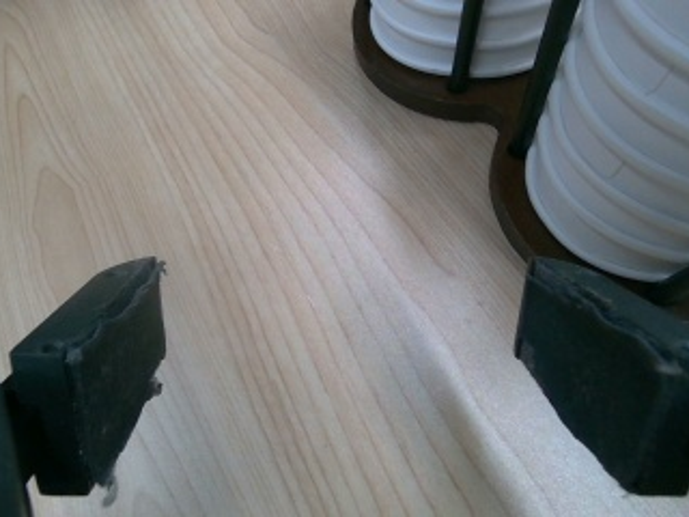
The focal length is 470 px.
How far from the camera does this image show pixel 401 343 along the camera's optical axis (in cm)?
16.2

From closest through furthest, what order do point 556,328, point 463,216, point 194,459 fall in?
point 556,328 → point 194,459 → point 463,216

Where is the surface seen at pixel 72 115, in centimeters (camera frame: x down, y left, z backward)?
(-7.4, 14.0, -22.7)

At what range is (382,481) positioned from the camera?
145mm

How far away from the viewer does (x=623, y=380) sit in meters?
0.07

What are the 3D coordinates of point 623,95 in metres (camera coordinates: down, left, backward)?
(-0.036, -0.061, -0.109)

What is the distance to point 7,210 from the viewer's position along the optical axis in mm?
206

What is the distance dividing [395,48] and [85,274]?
159 mm

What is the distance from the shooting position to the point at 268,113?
0.21m

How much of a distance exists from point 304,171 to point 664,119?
125 millimetres

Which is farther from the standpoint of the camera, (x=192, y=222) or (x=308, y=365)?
(x=192, y=222)

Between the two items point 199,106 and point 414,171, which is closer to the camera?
point 414,171

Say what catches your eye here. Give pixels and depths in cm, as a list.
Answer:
- stacked cups (666, 141): 10.6 cm

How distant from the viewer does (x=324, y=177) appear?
19.3cm

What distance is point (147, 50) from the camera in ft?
0.79

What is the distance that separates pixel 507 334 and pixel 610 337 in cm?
9.0

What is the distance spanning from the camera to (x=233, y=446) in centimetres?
15.3

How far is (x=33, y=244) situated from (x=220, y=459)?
0.13 m
